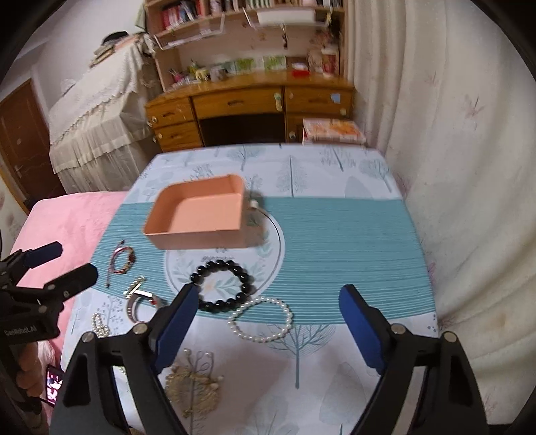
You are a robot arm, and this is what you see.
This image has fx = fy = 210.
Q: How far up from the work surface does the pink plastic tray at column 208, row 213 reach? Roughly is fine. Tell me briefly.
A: It's 5 cm tall.
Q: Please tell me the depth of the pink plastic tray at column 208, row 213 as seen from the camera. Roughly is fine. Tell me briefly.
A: Its depth is about 37 cm.
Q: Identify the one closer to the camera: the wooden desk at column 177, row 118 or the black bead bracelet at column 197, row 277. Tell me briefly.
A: Going with the black bead bracelet.
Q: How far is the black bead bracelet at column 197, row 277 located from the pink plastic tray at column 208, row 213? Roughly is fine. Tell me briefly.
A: Best guess: 13 cm.
